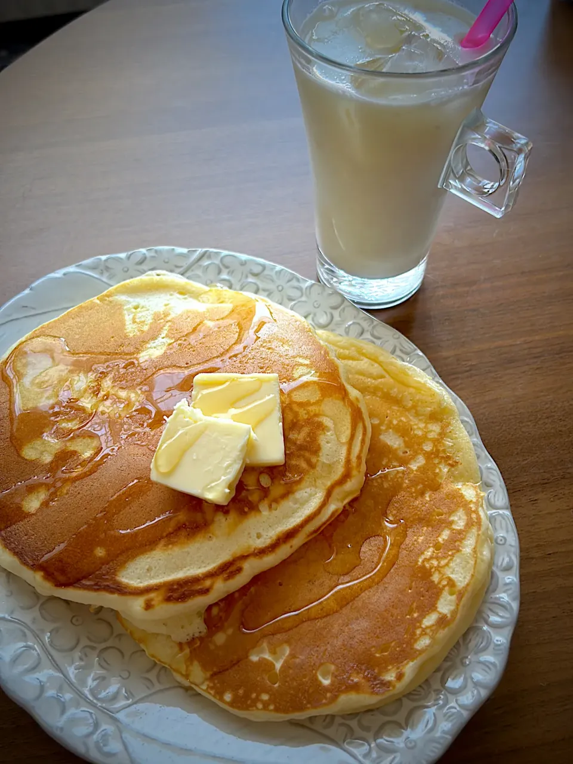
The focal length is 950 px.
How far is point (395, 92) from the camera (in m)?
0.350
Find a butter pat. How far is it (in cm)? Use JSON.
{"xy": [201, 455], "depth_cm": 34.1}
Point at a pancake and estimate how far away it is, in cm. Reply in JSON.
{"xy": [358, 570], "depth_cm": 35.2}
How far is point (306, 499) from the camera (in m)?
0.354
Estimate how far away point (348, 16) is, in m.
0.378
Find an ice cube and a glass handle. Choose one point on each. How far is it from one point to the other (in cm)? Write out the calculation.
Ice cube: at (419, 57), depth ≈ 36.3 cm
Glass handle: at (501, 152), depth ≈ 36.8 cm
Difference in the image plane ≈ 4.8 cm
Depth difference = 36.8 − 36.3 = 0.5 cm
Total distance = √(difference in the image plane² + depth difference²) = √(4.8² + 0.5²) = 4.8 cm
